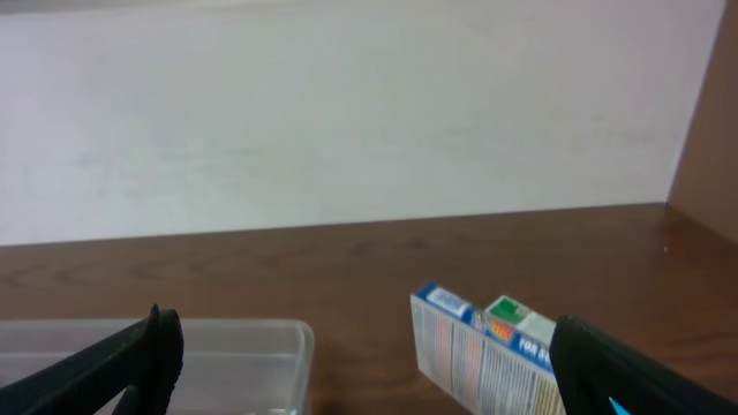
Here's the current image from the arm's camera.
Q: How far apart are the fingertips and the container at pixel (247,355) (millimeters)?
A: It measures 267 mm.
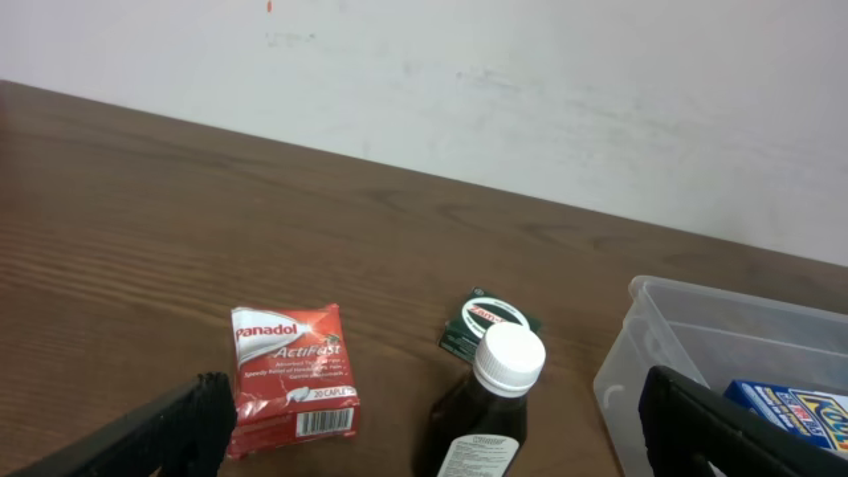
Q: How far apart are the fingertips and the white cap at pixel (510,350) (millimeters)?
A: It measures 108 mm.
